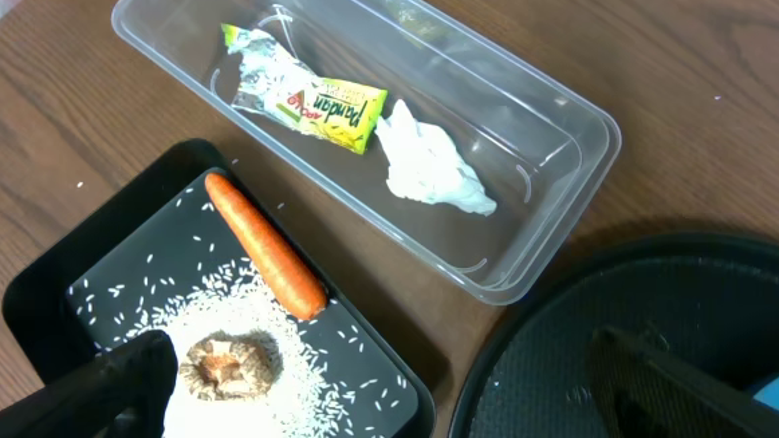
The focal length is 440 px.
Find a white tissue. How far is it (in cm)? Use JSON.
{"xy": [433, 178], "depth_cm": 31.7}
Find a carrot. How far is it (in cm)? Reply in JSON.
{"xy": [290, 279], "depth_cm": 31.3}
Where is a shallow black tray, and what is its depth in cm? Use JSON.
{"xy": [48, 330], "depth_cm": 32.5}
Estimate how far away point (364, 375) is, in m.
0.312
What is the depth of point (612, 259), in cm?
32.0
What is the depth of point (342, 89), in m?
0.357
